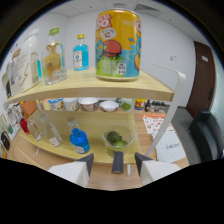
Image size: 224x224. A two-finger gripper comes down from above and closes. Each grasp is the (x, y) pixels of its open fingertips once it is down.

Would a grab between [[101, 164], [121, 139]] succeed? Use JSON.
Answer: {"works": false, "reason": "finger_hits_object"}

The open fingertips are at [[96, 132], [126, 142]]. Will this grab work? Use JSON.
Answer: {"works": false, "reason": "finger_hits_object"}

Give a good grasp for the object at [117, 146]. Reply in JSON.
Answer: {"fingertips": [[96, 145], [130, 156]]}

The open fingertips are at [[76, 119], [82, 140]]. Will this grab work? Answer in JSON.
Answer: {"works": true}

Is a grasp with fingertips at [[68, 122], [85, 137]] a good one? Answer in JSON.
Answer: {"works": true}

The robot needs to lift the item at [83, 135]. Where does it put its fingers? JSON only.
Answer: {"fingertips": [[69, 141], [84, 122]]}

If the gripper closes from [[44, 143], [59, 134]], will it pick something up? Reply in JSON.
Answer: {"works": false, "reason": "misses"}

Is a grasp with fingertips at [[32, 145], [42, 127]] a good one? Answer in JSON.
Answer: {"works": false, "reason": "finger_hits_object"}

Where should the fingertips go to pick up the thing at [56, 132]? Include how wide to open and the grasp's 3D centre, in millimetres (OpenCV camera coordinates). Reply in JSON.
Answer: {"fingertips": [[41, 130], [53, 122]], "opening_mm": 40, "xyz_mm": [-156, 33, 166]}

